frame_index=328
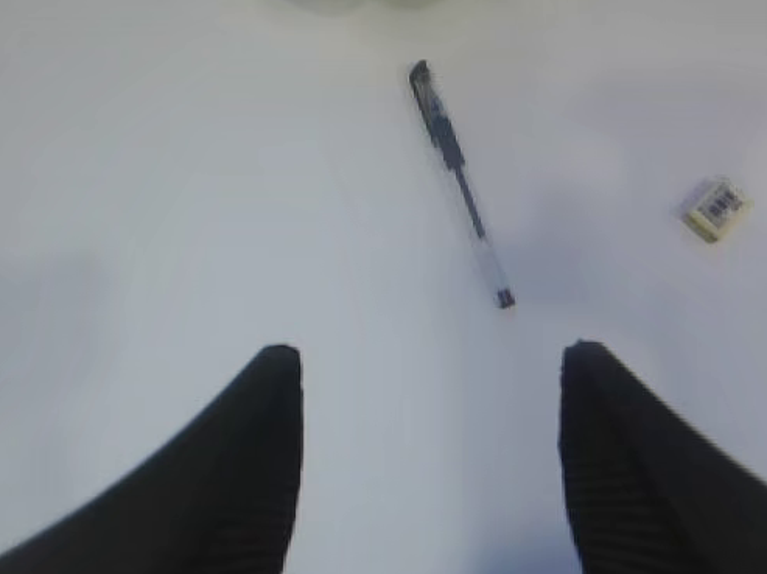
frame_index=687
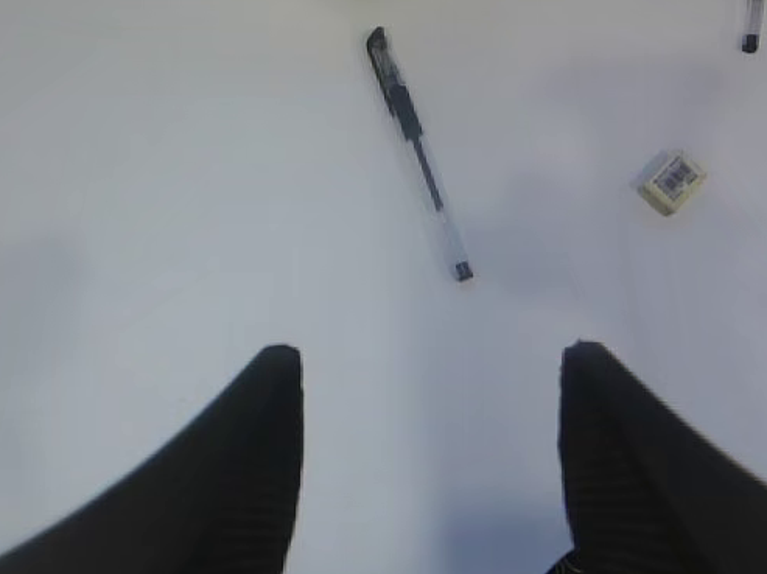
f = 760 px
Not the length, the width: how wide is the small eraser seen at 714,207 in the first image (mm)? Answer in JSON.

{"value_mm": 23}

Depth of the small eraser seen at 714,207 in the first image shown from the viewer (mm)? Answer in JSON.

{"value_mm": 423}

